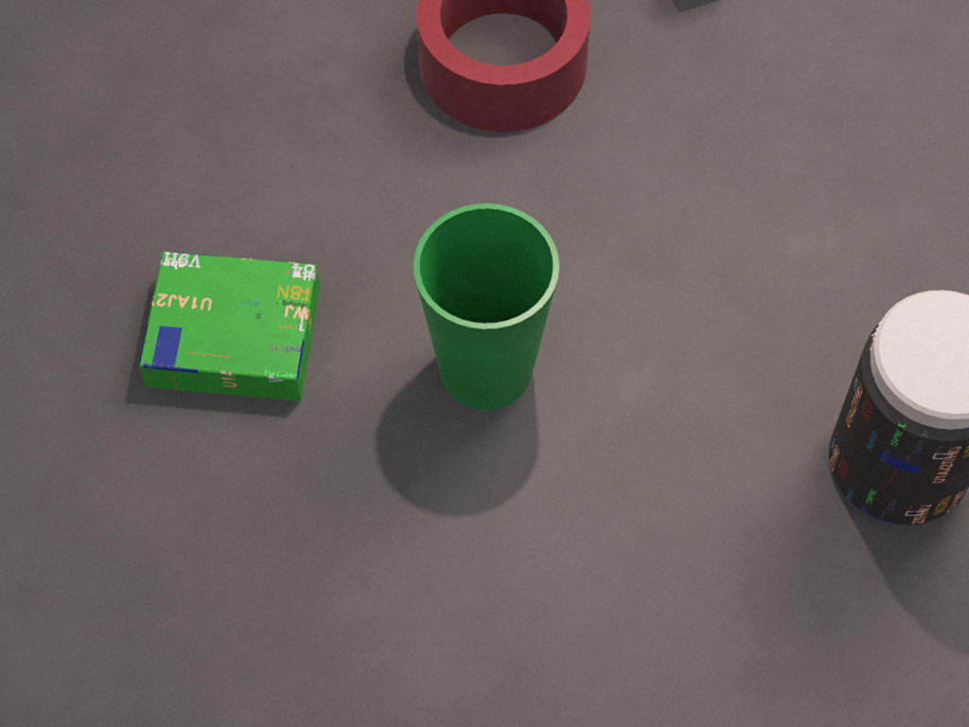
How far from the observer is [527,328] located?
38.45 inches

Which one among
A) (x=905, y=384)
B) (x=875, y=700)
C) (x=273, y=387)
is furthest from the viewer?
(x=273, y=387)

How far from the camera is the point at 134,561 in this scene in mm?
1024

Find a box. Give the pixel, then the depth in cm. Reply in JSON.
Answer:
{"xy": [230, 326], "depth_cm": 106.0}

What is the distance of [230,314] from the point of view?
3.489 ft

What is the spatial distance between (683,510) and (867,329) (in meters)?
0.157

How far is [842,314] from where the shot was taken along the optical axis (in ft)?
3.589

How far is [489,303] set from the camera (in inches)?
41.89

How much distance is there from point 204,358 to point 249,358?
0.080 ft

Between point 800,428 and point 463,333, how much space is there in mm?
212

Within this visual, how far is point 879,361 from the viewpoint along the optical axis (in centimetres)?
93.4

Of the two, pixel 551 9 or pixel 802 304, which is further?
pixel 551 9

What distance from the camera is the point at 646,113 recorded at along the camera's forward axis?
1.160 metres

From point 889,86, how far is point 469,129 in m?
0.258

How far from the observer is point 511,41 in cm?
118.5

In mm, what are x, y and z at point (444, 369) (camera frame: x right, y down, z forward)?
(-22, 3, 1040)

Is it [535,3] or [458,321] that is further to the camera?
[535,3]

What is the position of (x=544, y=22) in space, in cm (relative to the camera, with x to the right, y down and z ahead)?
(3.7, -21.2, 118.6)
